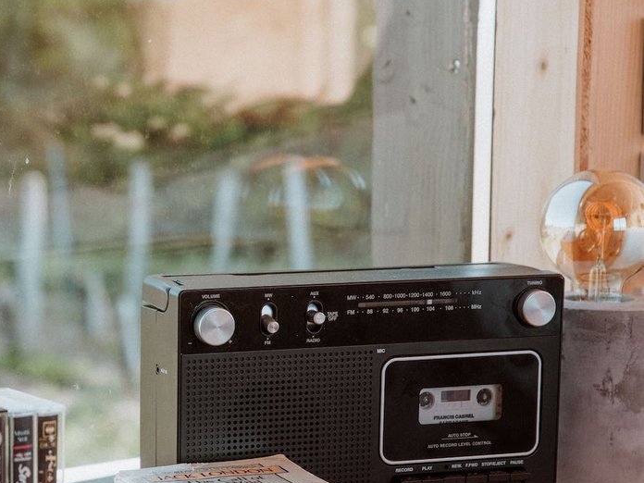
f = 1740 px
the speaker grille major axis length (millimeters)	126
the speaker grille range from camera (millimeters)	1105
